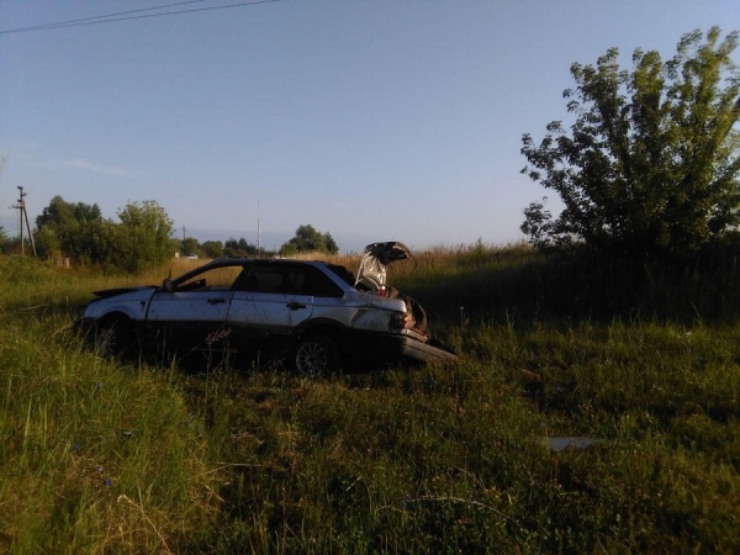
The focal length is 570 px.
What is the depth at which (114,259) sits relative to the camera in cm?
2920

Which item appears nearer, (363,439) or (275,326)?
(363,439)

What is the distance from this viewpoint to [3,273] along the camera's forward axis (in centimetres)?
877

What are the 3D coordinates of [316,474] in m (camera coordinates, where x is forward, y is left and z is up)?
(4.29, 0.40, -1.48)

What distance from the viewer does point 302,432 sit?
5223 millimetres

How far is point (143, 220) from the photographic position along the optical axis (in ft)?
100

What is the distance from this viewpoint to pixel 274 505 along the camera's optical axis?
13.0 ft

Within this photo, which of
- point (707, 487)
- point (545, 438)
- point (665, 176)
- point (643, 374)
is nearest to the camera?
point (707, 487)

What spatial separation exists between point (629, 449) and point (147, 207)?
1212 inches

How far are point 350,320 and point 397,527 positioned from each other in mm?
4021

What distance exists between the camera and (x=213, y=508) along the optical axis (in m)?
3.84

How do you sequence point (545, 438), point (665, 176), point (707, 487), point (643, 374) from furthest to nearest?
point (665, 176) > point (643, 374) > point (545, 438) > point (707, 487)

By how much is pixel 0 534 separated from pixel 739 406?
630 cm

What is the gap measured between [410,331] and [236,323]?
239 cm

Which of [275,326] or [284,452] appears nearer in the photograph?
[284,452]

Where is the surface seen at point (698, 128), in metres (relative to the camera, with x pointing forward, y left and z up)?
(10.59, -6.12, 2.77)

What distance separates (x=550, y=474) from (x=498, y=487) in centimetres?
45

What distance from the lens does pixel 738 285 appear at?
9672 millimetres

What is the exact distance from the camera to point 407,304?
786 centimetres

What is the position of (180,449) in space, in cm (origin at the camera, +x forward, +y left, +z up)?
(425, 141, -128)

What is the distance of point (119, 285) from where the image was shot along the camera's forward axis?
21.2 metres

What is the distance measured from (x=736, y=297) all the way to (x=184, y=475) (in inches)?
363

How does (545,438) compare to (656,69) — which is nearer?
(545,438)
